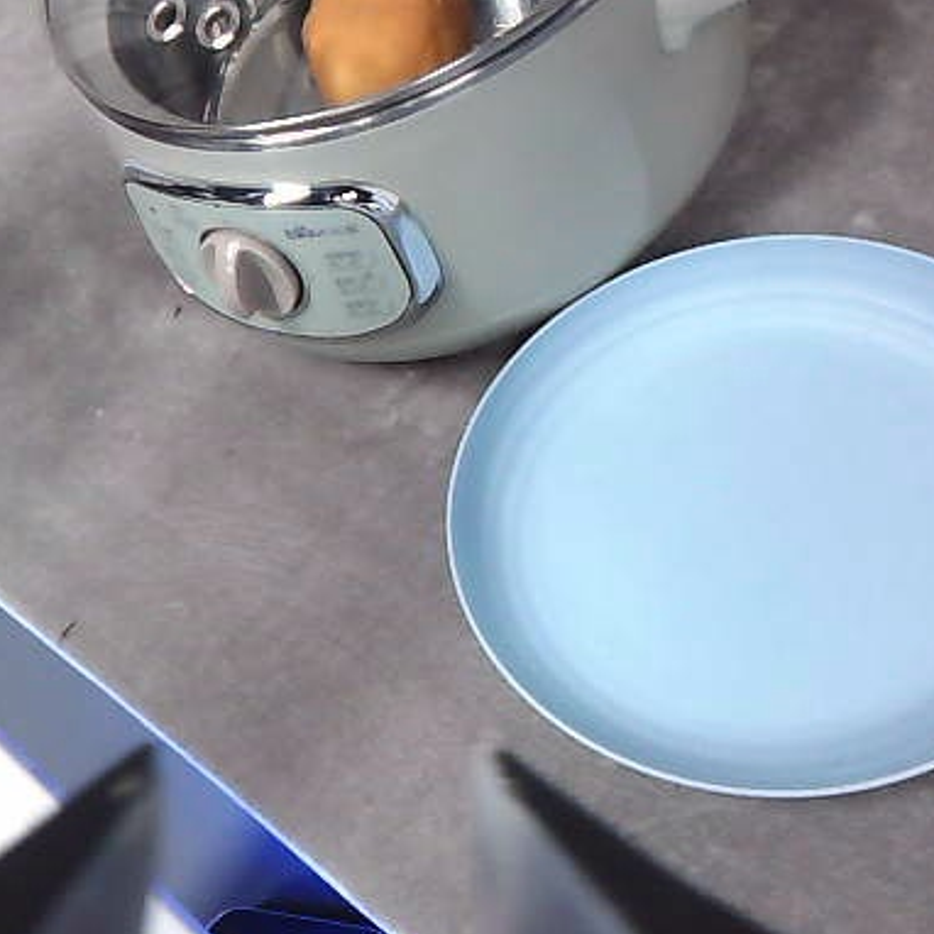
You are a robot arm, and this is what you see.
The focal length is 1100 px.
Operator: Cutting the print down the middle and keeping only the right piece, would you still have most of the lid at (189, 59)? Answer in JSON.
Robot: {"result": "no"}
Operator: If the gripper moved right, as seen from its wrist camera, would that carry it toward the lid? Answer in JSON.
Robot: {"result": "no"}
